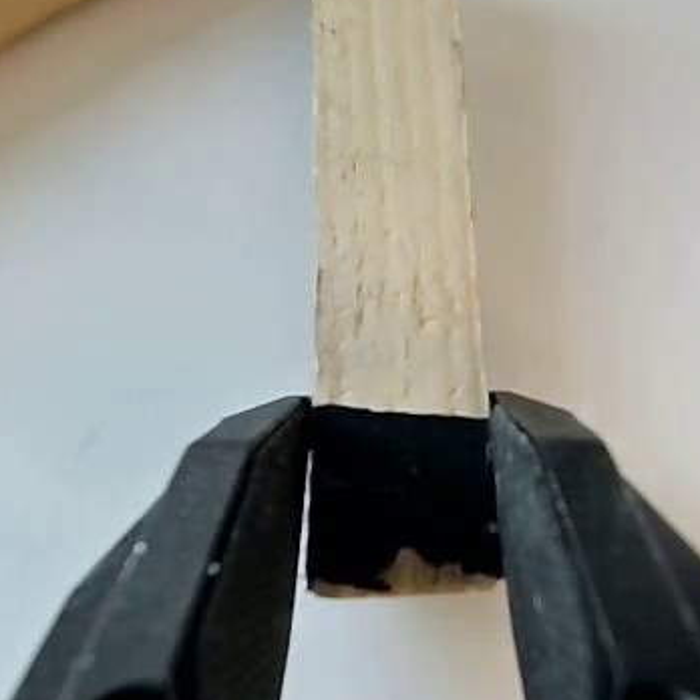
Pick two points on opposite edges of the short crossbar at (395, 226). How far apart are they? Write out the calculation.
Actual span ≈ 2.7 cm
Endpoints: (318, 226), (473, 226)
Apparent span = 473 - 318 = 155 px
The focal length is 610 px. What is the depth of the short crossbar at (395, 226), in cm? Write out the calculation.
Distance from the camera = focal length × actual span / apparent span = 610 × 2.7 / 155 = 10.6 cm
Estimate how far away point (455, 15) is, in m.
0.119
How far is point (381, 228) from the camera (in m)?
0.105
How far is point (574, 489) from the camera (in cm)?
6.8
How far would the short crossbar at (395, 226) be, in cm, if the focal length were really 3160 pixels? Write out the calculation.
Distance from the camera = focal length × actual span / apparent span = 3160 × 2.7 / 155 = 55.0 cm
